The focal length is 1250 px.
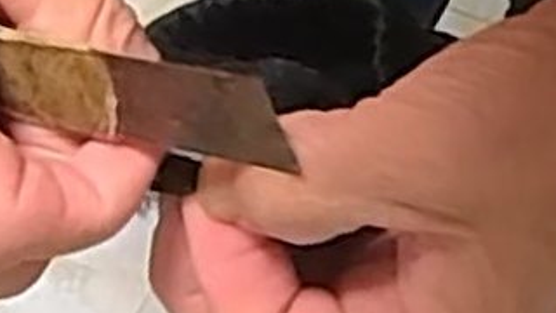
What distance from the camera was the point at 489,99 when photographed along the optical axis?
0.680 ft

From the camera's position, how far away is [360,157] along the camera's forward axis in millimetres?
210

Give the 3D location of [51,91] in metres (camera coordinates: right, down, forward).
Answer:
(-0.041, -0.012, 0.227)

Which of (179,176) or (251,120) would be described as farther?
(179,176)

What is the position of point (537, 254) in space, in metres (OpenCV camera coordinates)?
(0.045, 0.017, 0.216)

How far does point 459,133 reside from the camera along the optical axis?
0.20m

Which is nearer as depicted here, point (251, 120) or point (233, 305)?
point (251, 120)

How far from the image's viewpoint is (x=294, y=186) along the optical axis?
21.1 centimetres

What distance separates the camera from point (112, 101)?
22.0 cm

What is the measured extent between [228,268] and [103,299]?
0.93 metres

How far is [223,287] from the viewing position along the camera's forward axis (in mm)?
236

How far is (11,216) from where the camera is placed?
20.7cm

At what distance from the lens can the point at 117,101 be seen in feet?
0.72

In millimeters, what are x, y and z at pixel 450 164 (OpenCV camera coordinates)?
(28, 1, 204)

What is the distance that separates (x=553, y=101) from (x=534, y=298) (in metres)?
0.04

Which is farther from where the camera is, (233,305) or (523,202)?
(233,305)

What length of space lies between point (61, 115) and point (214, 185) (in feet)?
0.10

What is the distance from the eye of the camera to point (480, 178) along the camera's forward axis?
0.20 m

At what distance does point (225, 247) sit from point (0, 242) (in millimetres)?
46
